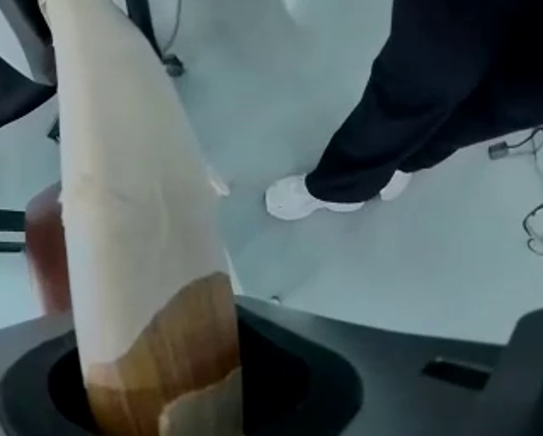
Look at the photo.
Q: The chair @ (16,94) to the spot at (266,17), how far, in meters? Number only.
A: 0.875
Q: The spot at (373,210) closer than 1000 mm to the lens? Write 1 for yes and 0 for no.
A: 1
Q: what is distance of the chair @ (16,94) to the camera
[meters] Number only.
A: 0.367
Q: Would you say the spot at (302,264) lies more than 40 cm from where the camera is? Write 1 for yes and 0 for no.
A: 1
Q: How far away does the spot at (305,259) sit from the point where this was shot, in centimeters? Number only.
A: 70.2
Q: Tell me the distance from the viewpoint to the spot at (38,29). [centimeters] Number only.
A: 5.2
